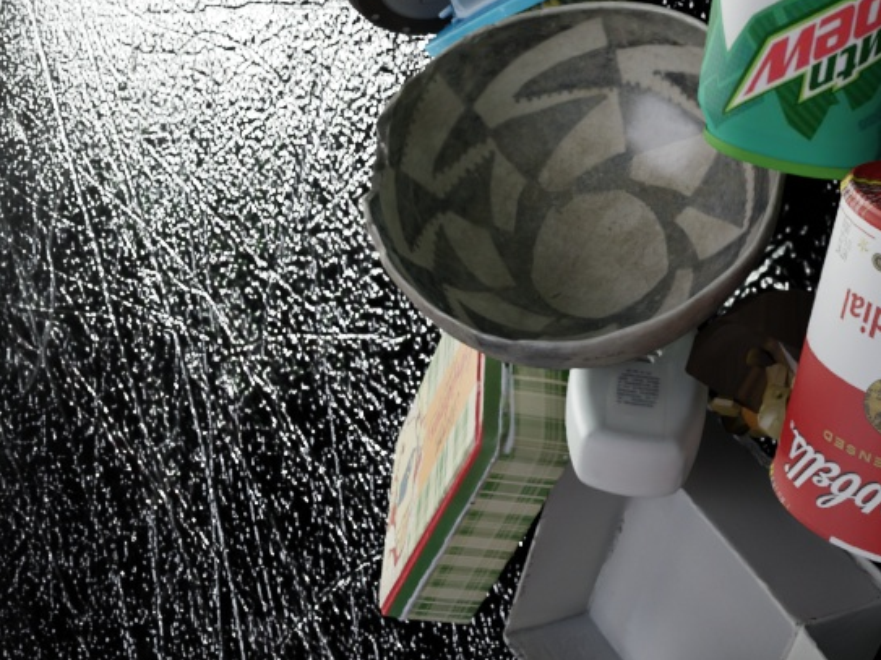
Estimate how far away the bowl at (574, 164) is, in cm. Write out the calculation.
Endpoints: (369, 191), (782, 191)
Actual span ≈ 17.8 cm
Span in pixels = 782 - 369 = 413 px
Focal length ≈ 1490 px
Distance from the camera = focal length * actual span / span in pixels = 1490 * 17.8 / 413 = 64.2 cm
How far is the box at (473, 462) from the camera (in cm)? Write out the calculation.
Endpoints: (508, 363), (427, 622)
Actual span ≈ 13.7 cm
Span in pixels = sqrt((508 - 427)^2 + (622 - 363)^2) = 271 px
Distance from the camera = focal length * actual span / span in pixels = 1490 * 13.7 / 271 = 75.3 cm
